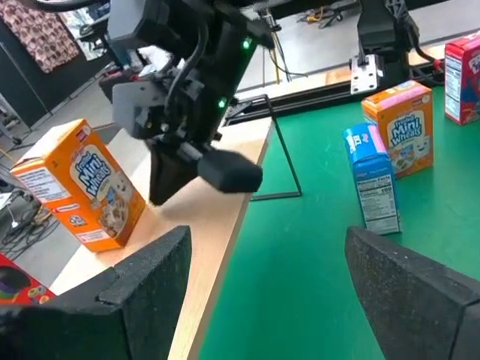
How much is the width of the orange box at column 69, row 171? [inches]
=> about 3.2 inches
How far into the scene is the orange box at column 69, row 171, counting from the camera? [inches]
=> about 11.6 inches
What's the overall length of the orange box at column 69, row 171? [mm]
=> about 127 millimetres
